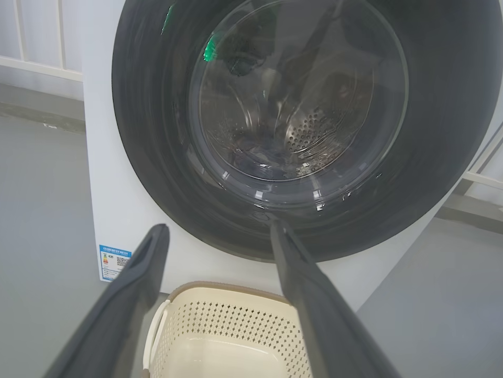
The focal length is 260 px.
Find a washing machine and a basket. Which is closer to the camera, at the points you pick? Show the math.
Washing machine: at (305, 112), depth ≈ 38.6 cm
Basket: at (223, 331), depth ≈ 51.3 cm
Comparison: 38.6 < 51.3
Closer to the camera: washing machine
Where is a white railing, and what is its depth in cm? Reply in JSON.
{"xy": [19, 63], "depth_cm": 97.6}
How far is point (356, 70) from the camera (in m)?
0.342
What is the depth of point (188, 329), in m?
0.499
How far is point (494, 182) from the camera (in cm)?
122.0
